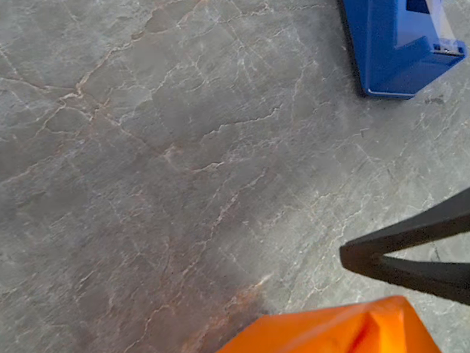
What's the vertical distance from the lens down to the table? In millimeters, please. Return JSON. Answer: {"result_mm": 248}
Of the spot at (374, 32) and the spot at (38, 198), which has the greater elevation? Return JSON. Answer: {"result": "spot at (374, 32)"}
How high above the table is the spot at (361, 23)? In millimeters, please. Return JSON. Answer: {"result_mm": 22}
